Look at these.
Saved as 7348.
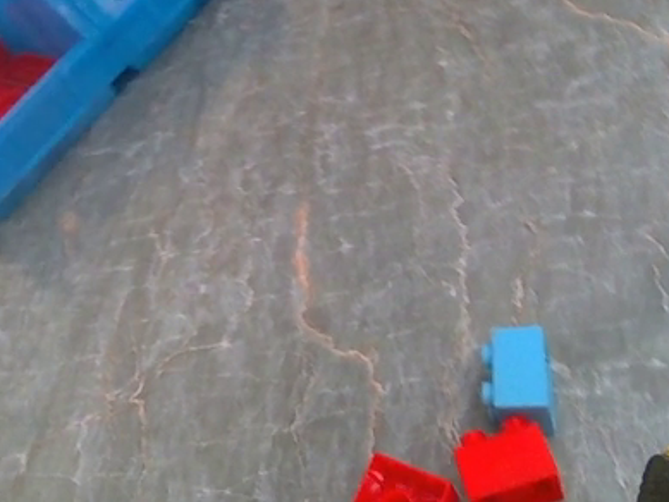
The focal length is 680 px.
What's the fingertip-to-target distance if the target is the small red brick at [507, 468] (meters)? 0.161 m.
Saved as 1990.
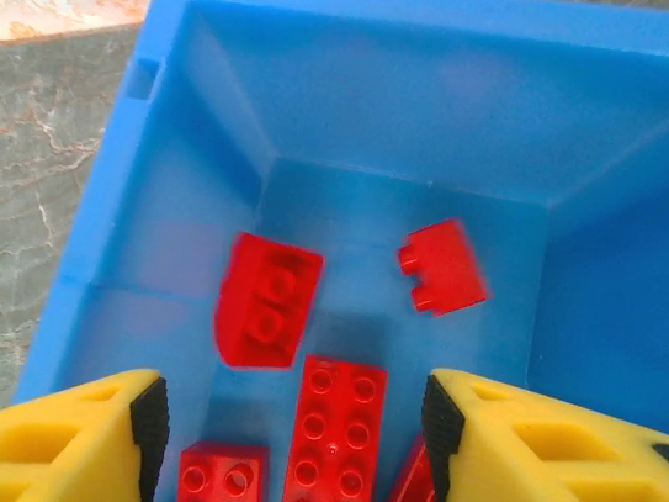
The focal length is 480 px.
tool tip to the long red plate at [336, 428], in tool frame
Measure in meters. Right: 0.016 m, down: 0.077 m and forward: 0.055 m.
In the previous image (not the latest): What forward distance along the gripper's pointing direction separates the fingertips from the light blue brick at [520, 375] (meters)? 0.130 m.
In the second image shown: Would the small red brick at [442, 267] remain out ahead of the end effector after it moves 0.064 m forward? Yes.
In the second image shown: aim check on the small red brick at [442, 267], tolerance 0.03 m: No.
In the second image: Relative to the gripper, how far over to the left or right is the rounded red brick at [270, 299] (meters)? Left: 0.009 m.
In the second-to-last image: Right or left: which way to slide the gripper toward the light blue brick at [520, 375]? Right.
